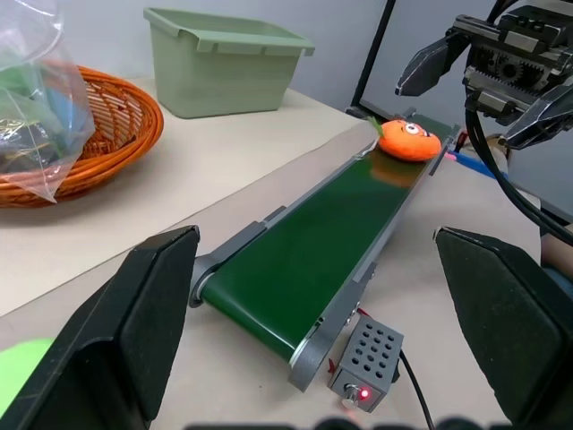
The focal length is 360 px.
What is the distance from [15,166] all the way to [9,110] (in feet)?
0.158

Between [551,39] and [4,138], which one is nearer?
[551,39]

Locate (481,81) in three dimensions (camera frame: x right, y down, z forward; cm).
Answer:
(12.5, -8.7, 22.5)

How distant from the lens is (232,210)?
409 mm

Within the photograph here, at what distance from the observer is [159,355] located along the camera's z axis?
0.239 ft

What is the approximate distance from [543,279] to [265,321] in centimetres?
17.0

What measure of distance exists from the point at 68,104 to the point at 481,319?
35.6 centimetres

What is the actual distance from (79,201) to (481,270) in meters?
0.381

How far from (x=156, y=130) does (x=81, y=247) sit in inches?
5.91

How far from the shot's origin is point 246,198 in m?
0.435

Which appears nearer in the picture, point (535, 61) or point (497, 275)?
point (497, 275)

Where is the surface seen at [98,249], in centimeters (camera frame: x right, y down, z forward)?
(-16.8, 3.0, 31.4)

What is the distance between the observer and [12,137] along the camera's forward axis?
0.289 m

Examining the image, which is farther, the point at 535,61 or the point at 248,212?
the point at 248,212

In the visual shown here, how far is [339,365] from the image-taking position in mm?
245

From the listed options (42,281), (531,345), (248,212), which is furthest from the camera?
(248,212)

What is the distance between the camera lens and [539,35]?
0.196m

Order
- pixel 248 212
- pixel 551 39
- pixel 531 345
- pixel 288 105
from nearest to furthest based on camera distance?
pixel 531 345
pixel 551 39
pixel 248 212
pixel 288 105

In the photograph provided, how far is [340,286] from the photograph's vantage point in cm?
25.2

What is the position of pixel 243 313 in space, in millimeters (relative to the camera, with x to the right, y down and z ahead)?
(-27, 61, 221)

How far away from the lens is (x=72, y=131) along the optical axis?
12.45 inches

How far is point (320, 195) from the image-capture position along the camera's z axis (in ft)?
1.134

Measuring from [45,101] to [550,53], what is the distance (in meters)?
0.373
